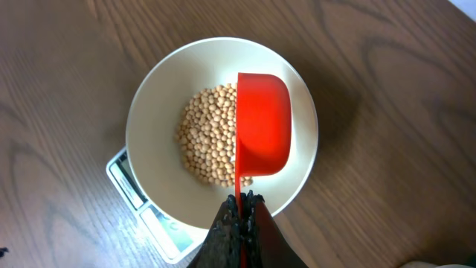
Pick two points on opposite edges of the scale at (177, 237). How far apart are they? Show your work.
Actual size ≈ 15.2 cm
Edge pixels: (107, 165), (191, 250)
Size in pixels = √((191 − 107)² + (250 − 165)²) = 120 px
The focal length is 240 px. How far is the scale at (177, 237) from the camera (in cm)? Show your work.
Depth = focal length × actual size / size in pixels = 240 × 15.2 / 120 = 30.4 cm
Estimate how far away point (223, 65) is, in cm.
24.7
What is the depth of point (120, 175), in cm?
30.6
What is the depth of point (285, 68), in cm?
20.7
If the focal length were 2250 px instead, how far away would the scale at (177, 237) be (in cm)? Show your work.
Depth = focal length × actual size / size in pixels = 2250 × 15.2 / 120 = 285.0 cm
